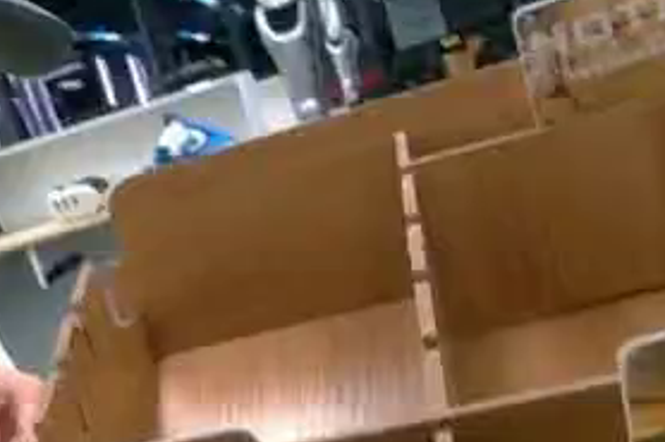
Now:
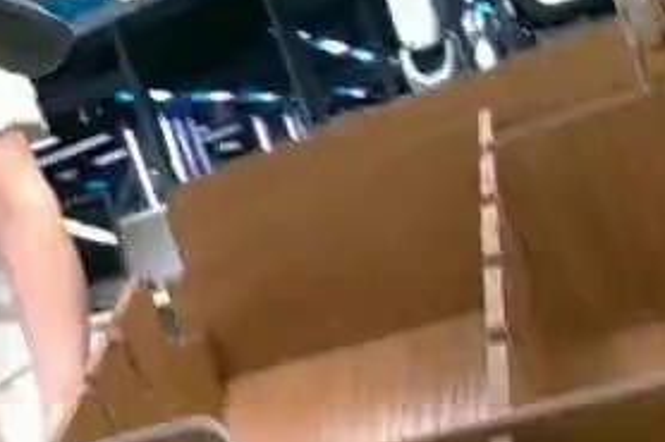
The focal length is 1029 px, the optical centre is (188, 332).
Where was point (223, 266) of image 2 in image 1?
[159, 256]
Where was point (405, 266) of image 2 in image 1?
[323, 262]
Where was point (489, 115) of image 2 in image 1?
[404, 138]
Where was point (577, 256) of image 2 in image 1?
[475, 265]
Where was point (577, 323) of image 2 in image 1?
[469, 318]
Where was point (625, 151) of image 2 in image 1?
[519, 180]
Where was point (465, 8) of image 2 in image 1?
out of view
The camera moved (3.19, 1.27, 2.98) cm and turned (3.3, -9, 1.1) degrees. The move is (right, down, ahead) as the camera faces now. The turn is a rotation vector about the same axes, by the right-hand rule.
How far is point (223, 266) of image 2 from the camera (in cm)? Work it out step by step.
Same point in image 1: (159, 256)
Lens distortion: small
With the camera's turn undone = (159, 256) rotated by (-3.3, 9, -1.1) degrees = (320, 314)
Parallax in x = 320 − 223 = 97 px
Pixels from centre = 320 − 188 = 132 px
Depth = (focal length × move right − pixels from centre × move ahead) ÷ parallax = (1029 × 3.19 − 132 × 2.98) ÷ 97 = (3282.51 − 393.36) ÷ 97 = 2889.15 ÷ 97 = 29.8 cm
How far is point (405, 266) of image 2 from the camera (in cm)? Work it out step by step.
Same point in image 1: (323, 262)
Lens distortion: small
With the camera's turn undone = (323, 262) rotated by (-3.3, 9, -1.1) degrees = (491, 316)
Parallax in x = 491 − 405 = 86 px
Pixels from centre = 491 − 188 = 303 px
Depth = (focal length × move right − pixels from centre × move ahead) ÷ parallax = (1029 × 3.19 − 303 × 2.98) ÷ 86 = (3282.51 − 902.94) ÷ 86 = 2379.57 ÷ 86 = 27.7 cm
